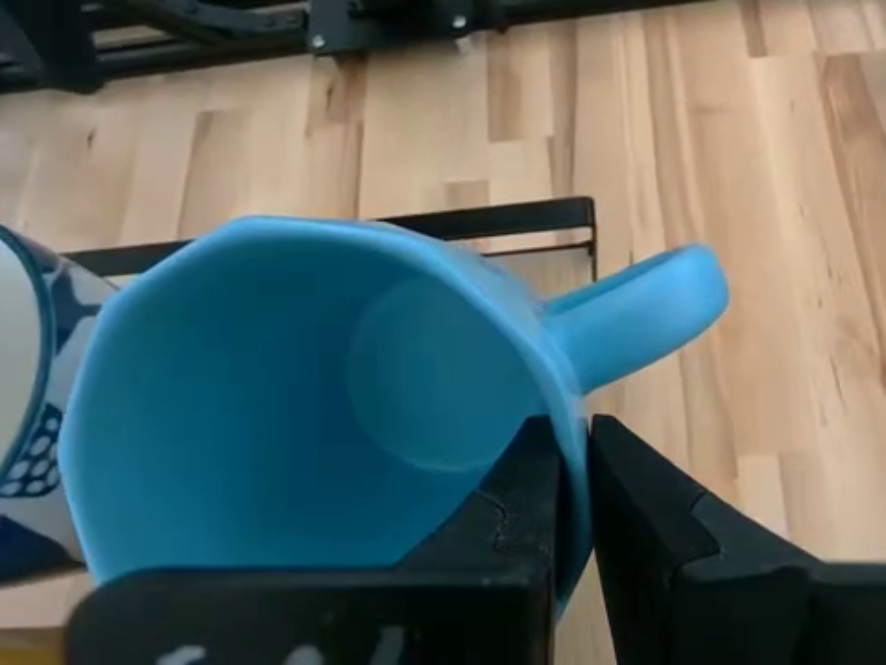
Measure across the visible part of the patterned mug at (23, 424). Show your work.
Actual size ≈ 7.8 cm
Edge pixels: (23, 239), (23, 577)
Size in pixels = 577 - 239 = 338 px
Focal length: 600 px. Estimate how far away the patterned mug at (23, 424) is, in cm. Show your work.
Distance from the camera = focal length · actual size / size in pixels = 600 · 7.8 / 338 = 13.8 cm
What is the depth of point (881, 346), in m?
0.354
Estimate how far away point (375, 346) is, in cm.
15.4
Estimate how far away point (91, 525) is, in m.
0.102
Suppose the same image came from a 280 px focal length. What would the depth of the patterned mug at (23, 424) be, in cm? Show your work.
Distance from the camera = focal length · actual size / size in pixels = 280 · 7.8 / 338 = 6.5 cm
